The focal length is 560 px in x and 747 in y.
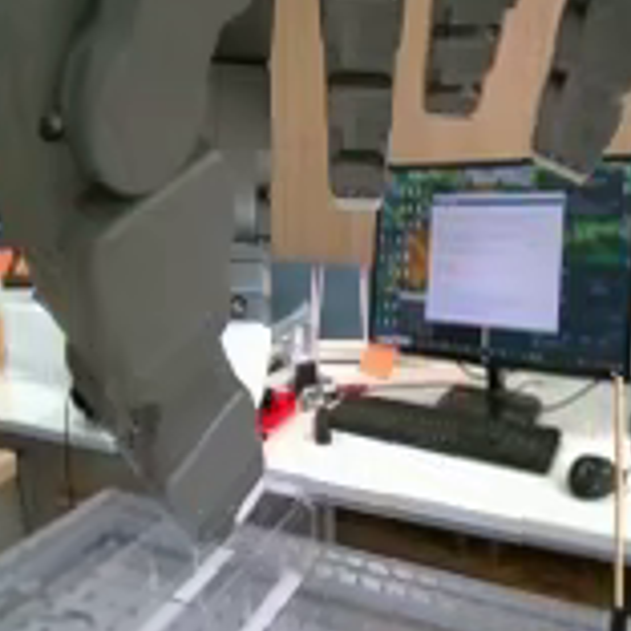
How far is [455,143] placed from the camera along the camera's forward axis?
2.790m

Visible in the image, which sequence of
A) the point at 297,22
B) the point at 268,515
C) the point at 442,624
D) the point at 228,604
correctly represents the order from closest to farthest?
the point at 228,604 → the point at 442,624 → the point at 268,515 → the point at 297,22

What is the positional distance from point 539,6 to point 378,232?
6.202 ft

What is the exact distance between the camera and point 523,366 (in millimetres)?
1099

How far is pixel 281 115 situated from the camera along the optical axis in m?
3.143

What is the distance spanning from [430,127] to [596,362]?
1.973 meters

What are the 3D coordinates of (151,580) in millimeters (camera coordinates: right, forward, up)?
(-137, 469, -168)

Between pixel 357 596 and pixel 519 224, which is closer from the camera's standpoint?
pixel 357 596

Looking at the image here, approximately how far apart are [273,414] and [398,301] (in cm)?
34.9

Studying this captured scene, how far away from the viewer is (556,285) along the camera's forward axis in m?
1.069

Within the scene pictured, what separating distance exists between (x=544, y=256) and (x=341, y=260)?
2005 mm

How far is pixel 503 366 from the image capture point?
1.121 meters

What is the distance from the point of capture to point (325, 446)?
1018 mm

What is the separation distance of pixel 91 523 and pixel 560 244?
896 millimetres

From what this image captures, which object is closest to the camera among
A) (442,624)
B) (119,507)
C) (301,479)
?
(442,624)

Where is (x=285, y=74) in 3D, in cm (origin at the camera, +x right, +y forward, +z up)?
(-17.0, 312.0, 102.2)

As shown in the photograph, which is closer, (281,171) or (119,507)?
(119,507)

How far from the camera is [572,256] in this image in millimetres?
1054

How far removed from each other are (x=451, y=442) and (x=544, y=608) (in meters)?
0.492

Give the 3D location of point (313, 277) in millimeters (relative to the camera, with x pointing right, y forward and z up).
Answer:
(-5, 1580, 82)

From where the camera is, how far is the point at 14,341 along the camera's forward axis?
4.811ft

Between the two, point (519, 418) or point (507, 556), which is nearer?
point (519, 418)

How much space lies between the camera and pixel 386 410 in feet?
3.696
